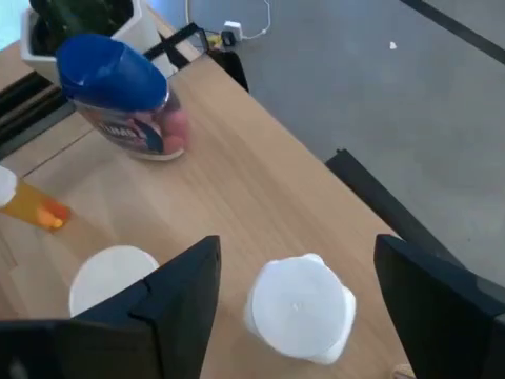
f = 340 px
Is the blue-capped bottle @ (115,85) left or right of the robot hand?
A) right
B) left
B) left
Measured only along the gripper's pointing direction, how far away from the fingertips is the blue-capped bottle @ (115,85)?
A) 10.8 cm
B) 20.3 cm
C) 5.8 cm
A) 10.8 cm
